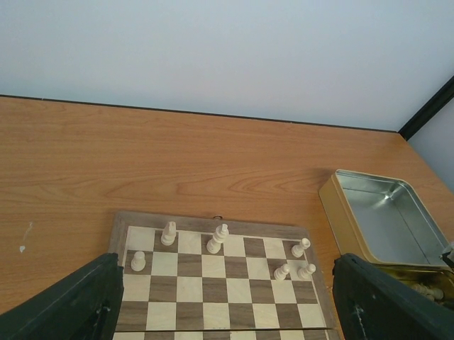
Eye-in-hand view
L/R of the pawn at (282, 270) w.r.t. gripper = right
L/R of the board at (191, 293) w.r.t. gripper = left
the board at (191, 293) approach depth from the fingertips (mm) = 160
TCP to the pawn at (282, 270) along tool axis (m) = 0.20
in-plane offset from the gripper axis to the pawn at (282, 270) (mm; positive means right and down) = (70, 191)
